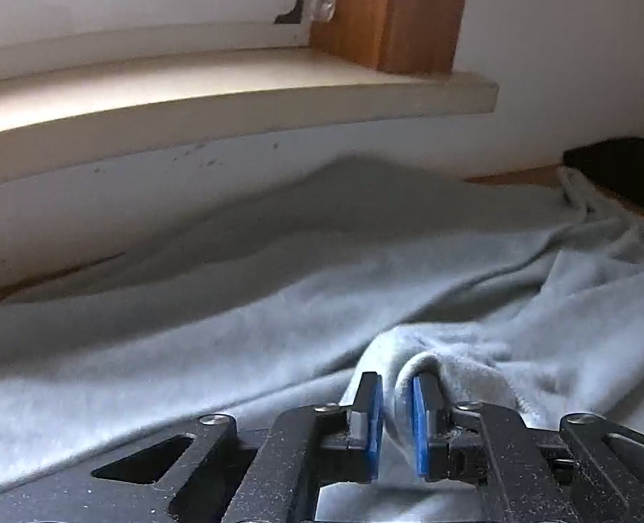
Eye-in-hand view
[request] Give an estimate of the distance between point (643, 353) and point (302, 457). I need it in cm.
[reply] Approximately 26.3 cm
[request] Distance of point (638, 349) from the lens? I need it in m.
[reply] Approximately 0.262 m
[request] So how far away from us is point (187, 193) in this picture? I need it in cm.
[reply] Approximately 34.1 cm
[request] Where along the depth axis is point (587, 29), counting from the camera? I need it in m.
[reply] Approximately 0.496 m
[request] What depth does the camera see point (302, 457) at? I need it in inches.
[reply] Approximately 3.3 in
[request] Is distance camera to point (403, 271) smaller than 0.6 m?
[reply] Yep
